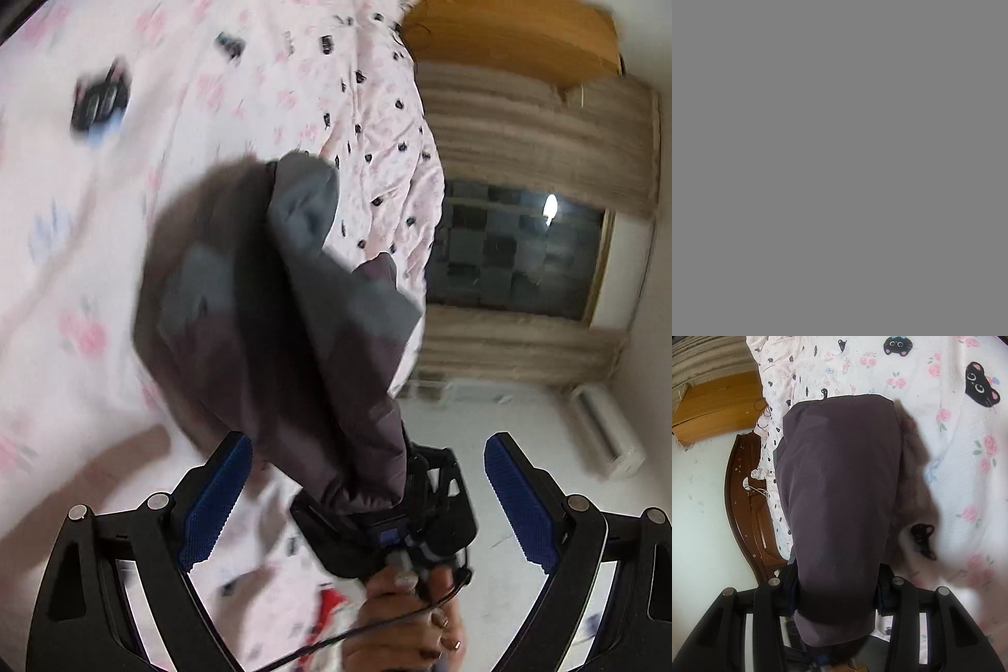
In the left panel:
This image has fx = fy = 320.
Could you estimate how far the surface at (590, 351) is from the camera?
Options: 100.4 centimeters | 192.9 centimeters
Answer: 192.9 centimeters
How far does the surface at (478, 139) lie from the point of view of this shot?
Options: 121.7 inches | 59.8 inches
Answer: 59.8 inches
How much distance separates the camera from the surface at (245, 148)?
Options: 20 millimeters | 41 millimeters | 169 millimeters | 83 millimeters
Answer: 169 millimeters
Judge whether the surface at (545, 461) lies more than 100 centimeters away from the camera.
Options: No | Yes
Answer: Yes
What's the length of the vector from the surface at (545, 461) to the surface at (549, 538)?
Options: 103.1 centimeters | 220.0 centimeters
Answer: 220.0 centimeters
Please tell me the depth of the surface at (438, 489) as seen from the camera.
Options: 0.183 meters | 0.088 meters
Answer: 0.183 meters
